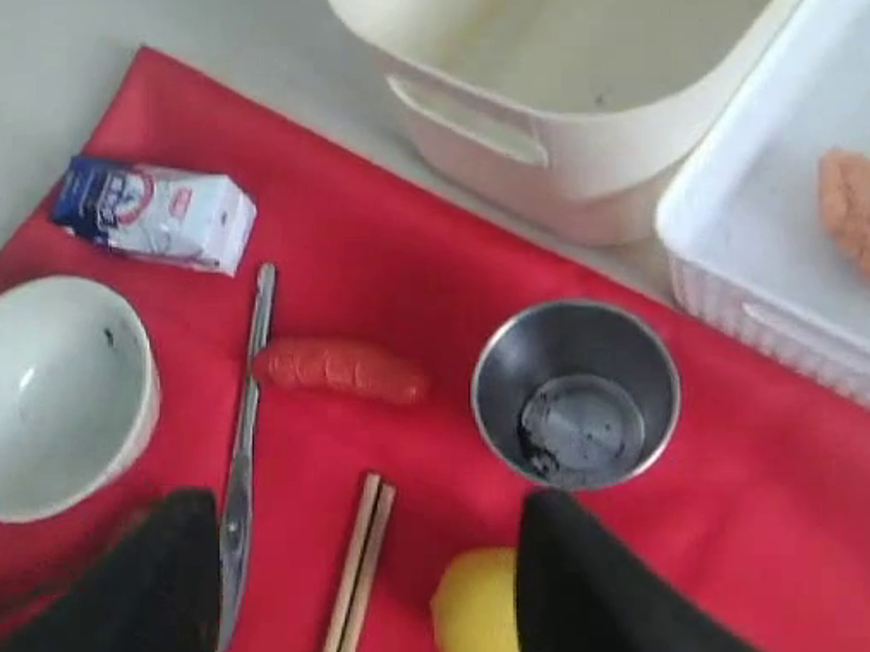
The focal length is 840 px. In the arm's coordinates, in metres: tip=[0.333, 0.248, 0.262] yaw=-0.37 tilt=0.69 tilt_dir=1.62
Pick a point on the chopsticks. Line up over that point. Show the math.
Chopsticks: pixel (345, 615)
Spot straight below the gripper: (556, 546)
Gap right in the picture ≈ -0.098 m
Gap up in the picture ≈ -0.033 m
Picture right, in the arm's axes = (cos(yaw), sin(yaw)) = (cos(-0.37), sin(-0.37)) = (0.932, -0.362)
Picture up, in the arm's axes = (-sin(yaw), cos(yaw)) = (0.362, 0.932)
Move = gap right × picture right + gap up × picture up = -0.098 × (0.932, -0.362) + (-0.033) × (0.362, 0.932) = (-0.103, 0.005) m
Target = tip + move = (0.333, 0.248) + (-0.103, 0.005) = (0.230, 0.253) m
Length of the move = √((-0.103)² + 0.005²) = 0.103 m
Lined up to begin with (within 0.02 m)? 0.103 ≥ 0.02, so no
